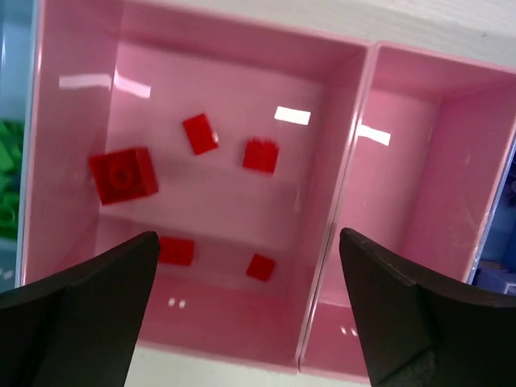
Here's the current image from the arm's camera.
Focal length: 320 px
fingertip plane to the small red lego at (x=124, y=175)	56 mm
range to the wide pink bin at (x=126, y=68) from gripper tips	144 mm
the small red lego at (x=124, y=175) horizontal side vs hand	Left
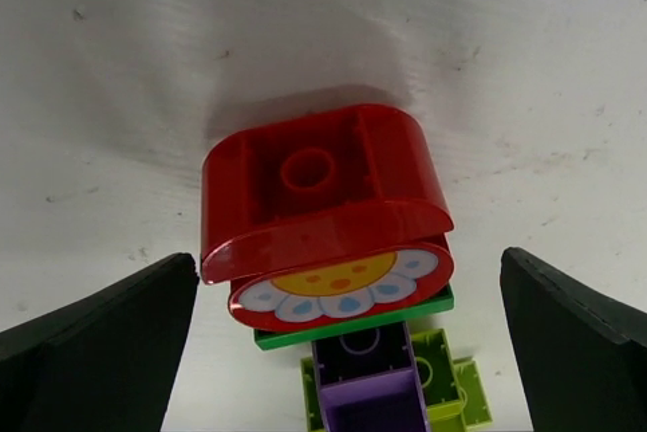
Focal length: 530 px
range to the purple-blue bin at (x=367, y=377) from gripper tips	40 mm
